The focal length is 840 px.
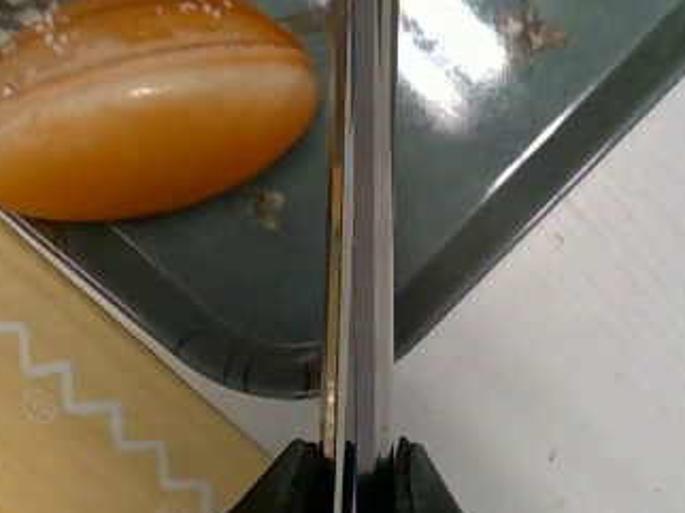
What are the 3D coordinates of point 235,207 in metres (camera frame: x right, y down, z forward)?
(-0.029, -0.013, 0.236)

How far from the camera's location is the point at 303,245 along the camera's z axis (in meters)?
0.238

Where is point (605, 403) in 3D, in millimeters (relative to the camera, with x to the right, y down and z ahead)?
(81, 45, 250)

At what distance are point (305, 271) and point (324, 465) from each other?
0.112 metres

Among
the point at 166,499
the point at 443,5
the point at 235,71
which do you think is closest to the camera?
the point at 235,71

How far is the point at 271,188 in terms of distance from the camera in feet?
0.770

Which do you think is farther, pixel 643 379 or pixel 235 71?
pixel 643 379

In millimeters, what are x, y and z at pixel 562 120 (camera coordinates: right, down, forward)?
(61, -37, 232)

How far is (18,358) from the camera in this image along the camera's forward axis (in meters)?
0.241

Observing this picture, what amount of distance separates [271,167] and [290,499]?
0.451 ft

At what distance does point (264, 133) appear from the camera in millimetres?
195

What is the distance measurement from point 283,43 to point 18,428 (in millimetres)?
136

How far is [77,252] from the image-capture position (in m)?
0.228

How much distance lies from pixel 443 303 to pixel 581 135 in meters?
0.058

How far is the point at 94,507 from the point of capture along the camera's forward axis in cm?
24.7

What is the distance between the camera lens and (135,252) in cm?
23.5

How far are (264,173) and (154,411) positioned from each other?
0.076 m

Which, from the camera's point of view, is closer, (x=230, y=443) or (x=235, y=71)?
(x=235, y=71)

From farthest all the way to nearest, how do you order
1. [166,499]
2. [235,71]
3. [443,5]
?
[166,499], [443,5], [235,71]

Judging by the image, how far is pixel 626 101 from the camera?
0.223 m

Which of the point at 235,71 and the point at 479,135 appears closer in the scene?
the point at 235,71

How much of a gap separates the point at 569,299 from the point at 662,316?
3.0cm

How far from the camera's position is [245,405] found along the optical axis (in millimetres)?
247
